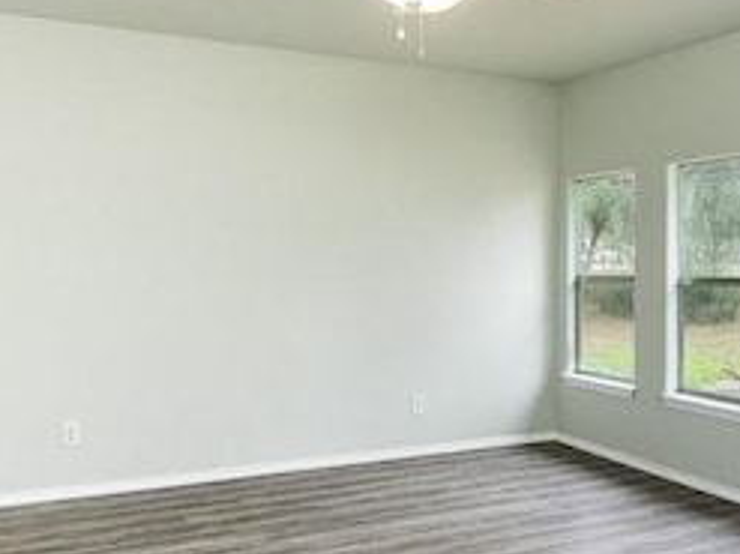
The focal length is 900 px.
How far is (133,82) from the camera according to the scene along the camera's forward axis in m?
5.51

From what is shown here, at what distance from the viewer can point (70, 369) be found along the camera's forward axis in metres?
5.45

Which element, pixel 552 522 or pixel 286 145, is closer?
pixel 552 522

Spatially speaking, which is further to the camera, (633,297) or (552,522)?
(633,297)

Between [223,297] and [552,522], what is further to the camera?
[223,297]

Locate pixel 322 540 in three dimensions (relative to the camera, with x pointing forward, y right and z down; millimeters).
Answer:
(4412, -190, 1248)

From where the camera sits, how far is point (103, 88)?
546cm

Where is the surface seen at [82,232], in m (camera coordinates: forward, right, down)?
(5.46, -1.54, -0.26)

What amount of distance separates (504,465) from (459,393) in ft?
2.24

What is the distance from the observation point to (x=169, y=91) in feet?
18.3

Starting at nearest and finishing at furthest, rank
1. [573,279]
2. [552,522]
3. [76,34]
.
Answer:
[552,522]
[76,34]
[573,279]

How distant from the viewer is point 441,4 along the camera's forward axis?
10.6 ft

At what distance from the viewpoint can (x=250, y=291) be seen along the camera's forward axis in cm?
576

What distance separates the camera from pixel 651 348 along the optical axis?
5508 mm

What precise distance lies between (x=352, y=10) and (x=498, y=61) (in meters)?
1.35

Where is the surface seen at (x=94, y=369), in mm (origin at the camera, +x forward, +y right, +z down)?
(5495, -1487, 521)

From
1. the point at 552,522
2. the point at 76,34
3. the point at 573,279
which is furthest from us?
the point at 573,279

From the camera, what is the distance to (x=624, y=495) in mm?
4931

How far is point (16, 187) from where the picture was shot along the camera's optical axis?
17.5 feet

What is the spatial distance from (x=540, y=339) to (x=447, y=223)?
1.13m

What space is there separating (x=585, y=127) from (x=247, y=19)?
242 centimetres

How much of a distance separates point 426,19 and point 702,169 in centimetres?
186

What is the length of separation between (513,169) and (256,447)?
2.55 meters
